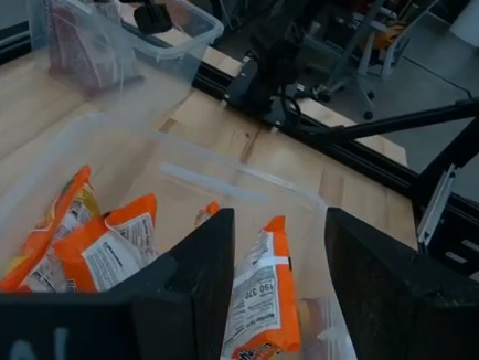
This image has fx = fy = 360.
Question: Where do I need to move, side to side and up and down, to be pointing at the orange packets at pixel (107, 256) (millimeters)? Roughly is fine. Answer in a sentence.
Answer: Lining the jaws up with the orange packets at pixel (107, 256) requires a translation of 125 millimetres to the left and 107 millimetres down.

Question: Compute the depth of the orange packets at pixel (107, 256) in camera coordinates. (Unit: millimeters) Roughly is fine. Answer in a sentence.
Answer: In camera coordinates, the orange packets at pixel (107, 256) has a depth of 279 millimetres.

